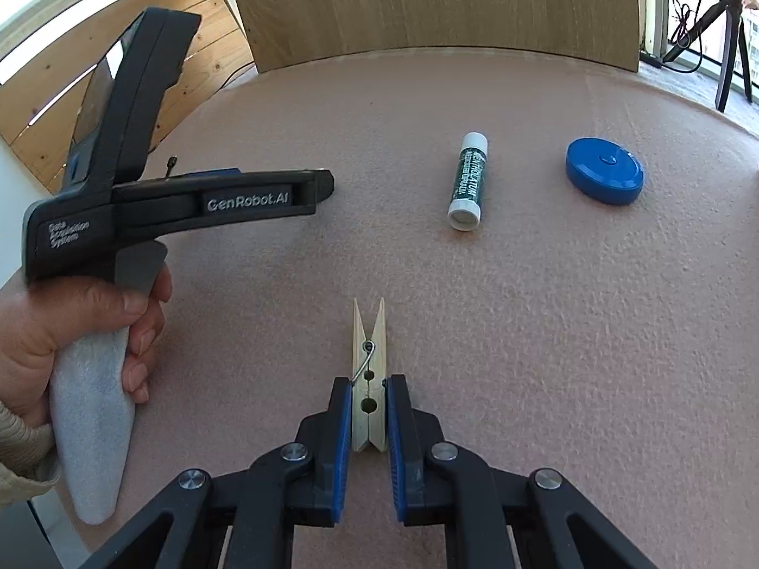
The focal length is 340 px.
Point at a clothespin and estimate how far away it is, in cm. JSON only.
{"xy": [368, 350], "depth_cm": 13.2}
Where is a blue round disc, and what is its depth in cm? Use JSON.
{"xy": [601, 169], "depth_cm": 13.9}
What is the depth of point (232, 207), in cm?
12.6
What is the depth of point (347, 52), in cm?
36.9
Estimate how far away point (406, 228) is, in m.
0.17
